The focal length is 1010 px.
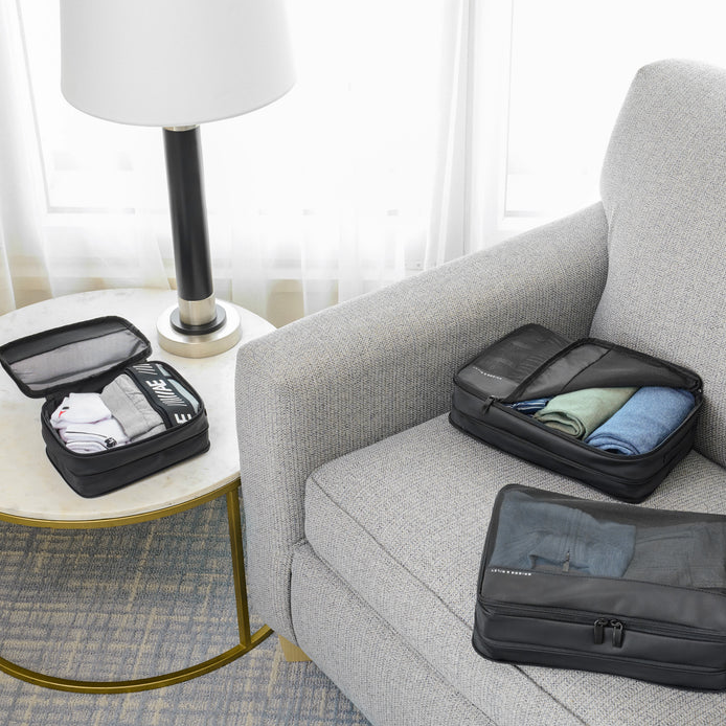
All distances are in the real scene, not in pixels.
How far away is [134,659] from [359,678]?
0.45 metres

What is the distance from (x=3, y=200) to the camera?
2.23m

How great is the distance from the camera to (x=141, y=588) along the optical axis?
5.96 ft

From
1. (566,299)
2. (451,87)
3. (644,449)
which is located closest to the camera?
(644,449)

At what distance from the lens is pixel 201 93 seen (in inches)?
57.4

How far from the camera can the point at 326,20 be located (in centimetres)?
202

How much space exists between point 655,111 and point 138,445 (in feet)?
3.17

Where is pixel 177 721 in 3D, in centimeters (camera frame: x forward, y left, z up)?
(159, 29, -57)

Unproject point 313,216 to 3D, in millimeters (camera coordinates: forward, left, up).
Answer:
(2257, 111, 327)

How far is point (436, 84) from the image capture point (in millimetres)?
2083

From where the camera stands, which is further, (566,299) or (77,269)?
(77,269)

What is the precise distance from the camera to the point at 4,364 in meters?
1.71

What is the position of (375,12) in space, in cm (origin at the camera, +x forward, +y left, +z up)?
(201, -2, 70)

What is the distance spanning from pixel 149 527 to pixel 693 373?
105 cm

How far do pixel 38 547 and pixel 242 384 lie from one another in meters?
0.72

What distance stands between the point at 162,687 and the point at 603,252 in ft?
3.37

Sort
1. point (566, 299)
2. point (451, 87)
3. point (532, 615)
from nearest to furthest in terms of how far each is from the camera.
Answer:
point (532, 615) → point (566, 299) → point (451, 87)

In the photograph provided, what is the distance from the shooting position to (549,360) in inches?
59.5

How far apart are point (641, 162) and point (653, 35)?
0.56m

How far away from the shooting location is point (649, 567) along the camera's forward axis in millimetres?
1171

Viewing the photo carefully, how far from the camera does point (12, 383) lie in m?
1.74

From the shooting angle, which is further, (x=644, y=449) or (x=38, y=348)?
(x=38, y=348)
